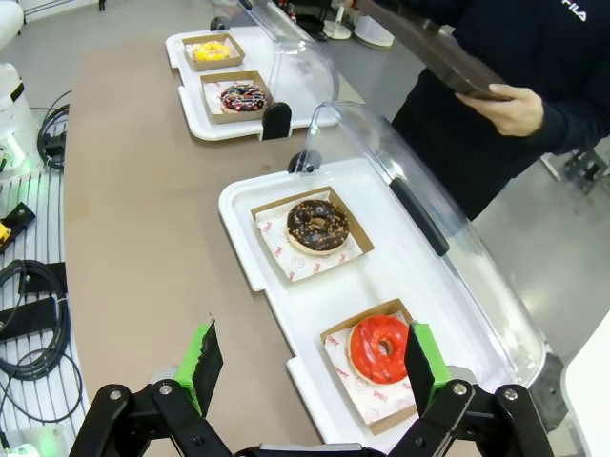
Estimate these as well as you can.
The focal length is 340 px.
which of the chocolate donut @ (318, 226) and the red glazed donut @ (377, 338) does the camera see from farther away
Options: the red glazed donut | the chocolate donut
the chocolate donut
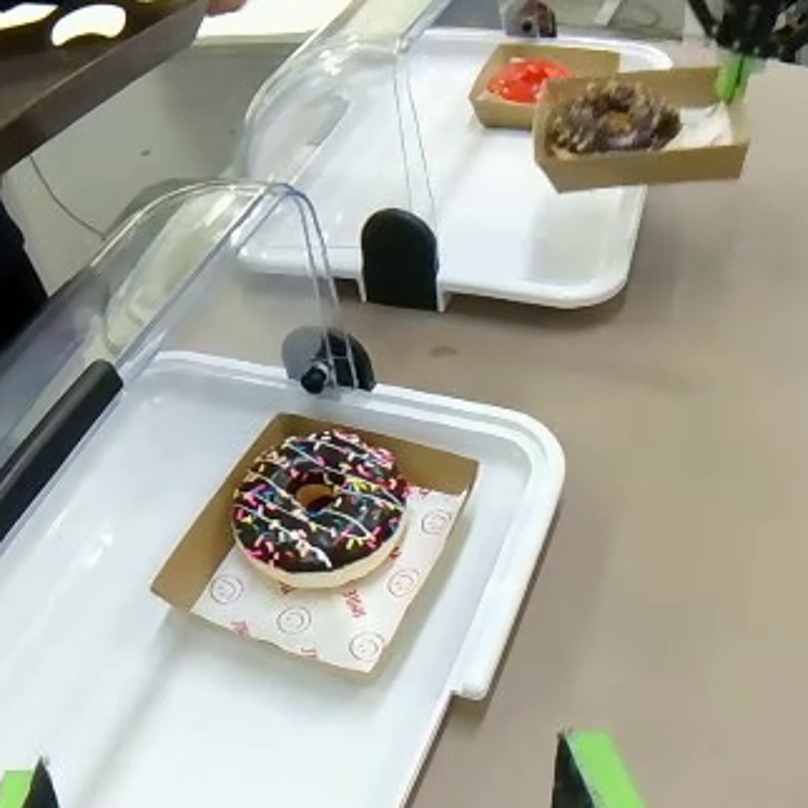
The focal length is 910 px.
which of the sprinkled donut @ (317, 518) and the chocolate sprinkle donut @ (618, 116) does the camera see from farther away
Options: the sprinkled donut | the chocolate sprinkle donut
the chocolate sprinkle donut
